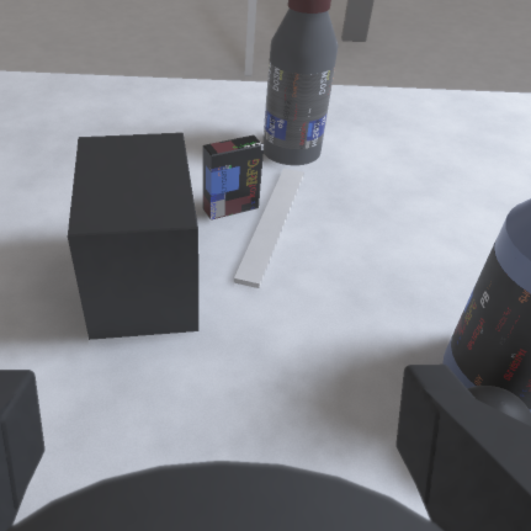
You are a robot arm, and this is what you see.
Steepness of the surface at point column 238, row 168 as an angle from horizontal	90°
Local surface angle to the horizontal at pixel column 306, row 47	65°
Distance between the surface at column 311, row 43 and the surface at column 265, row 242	5.7 inches
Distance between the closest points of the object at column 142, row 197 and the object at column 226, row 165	0.8 inches
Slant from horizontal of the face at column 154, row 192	0°
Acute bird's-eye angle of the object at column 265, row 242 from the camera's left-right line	76°
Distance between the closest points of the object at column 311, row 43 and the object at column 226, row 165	2.2 inches
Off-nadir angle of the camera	49°
